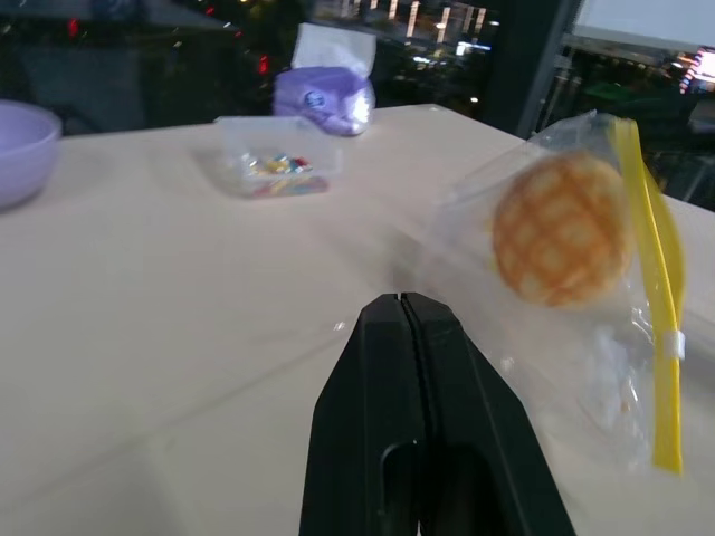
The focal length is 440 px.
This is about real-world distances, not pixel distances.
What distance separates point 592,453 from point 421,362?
0.22m

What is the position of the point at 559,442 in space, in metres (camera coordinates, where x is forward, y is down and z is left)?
(0.235, 0.091, -0.108)

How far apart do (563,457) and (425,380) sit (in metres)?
0.21

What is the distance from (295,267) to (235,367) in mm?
106

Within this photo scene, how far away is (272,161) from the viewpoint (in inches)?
18.09

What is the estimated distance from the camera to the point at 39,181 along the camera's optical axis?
336 mm

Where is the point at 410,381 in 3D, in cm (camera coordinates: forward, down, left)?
(6.5, 1.6, -0.8)

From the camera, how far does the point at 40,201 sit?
0.35 m

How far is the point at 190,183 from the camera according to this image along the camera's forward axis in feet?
1.35

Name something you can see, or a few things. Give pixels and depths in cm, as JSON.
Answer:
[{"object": "orange snack", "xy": [559, 229], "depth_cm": 22.5}]

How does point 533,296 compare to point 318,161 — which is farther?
point 318,161

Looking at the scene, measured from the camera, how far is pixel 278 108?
58.6 cm

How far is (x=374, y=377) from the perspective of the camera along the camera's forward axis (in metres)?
0.07

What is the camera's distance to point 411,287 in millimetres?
328

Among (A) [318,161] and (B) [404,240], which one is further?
(A) [318,161]

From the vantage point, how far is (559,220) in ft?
0.74

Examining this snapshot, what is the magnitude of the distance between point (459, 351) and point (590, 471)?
20.6 centimetres
